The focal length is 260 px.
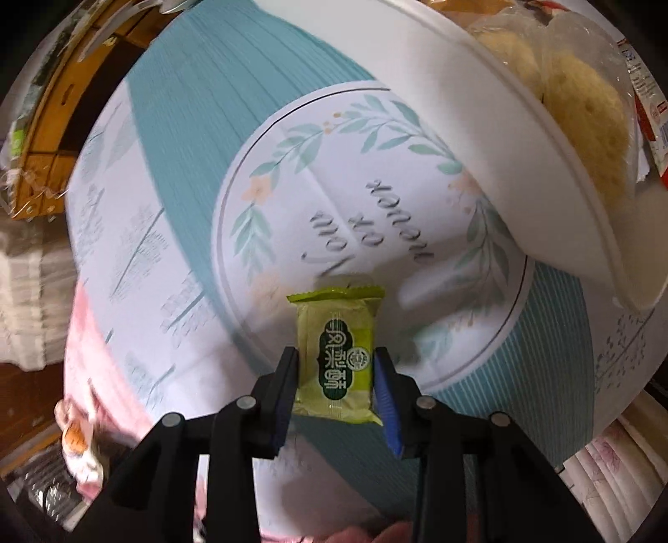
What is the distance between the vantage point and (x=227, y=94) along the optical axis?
14.0 centimetres

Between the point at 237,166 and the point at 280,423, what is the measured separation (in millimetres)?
154

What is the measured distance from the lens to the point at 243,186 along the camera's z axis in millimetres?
151

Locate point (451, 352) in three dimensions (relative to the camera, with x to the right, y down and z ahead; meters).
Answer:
(0.071, 0.040, 0.142)

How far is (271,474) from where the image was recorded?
7.99 inches

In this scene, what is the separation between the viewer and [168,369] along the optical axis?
0.204 m

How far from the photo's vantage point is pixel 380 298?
0.413 feet

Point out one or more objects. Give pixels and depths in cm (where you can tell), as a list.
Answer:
- white bin (493, 138)
- small yellow-green wrapped snack (336, 355): 11.5 cm

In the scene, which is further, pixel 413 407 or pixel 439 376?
pixel 439 376

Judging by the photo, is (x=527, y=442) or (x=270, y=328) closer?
(x=527, y=442)

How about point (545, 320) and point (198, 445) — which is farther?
point (545, 320)

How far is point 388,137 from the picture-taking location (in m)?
0.126

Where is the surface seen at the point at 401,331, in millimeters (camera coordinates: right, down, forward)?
(39, 26, 146)

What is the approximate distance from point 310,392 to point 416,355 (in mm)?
70

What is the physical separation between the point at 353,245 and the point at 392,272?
27mm

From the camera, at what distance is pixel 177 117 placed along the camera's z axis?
0.152m

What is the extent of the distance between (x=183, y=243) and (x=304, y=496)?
0.269m

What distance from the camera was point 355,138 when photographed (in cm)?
13.0
